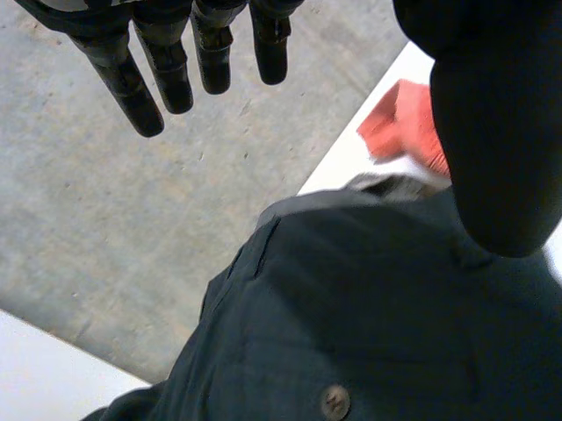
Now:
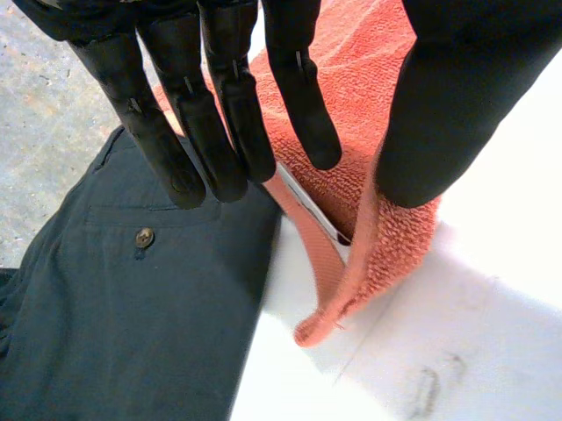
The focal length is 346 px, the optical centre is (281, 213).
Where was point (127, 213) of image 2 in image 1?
[302, 356]
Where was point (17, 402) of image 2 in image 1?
out of view
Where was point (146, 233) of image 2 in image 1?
[336, 396]
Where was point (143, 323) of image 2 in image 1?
out of view
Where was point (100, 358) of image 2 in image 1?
out of view
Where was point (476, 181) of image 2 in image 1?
out of view
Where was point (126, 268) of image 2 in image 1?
out of view
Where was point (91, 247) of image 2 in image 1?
[254, 403]
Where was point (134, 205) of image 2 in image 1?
[312, 344]
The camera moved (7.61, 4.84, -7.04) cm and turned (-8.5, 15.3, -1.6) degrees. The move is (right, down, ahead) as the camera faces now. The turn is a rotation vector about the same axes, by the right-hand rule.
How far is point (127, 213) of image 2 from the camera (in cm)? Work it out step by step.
Same point in image 1: (302, 356)
Lens distortion: small
With the camera's turn undone = (302, 356) rotated by (8.5, -15.3, 1.6) degrees = (206, 300)
Shift in y = 300 - 213 = 87 px
Pixels from centre = 300 - 213 = 87 px
Depth = (focal length × move down - pixels from centre × move ahead) / shift = (346 × 4.84 - 87 × (-7.04)) / 87 = (1674.64 - (-612.48)) / 87 = 2287.12 / 87 = 26.3 cm
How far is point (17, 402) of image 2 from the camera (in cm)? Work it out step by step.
Same point in image 1: out of view, so can't triangulate
Depth by eye ≈ 21.4 cm
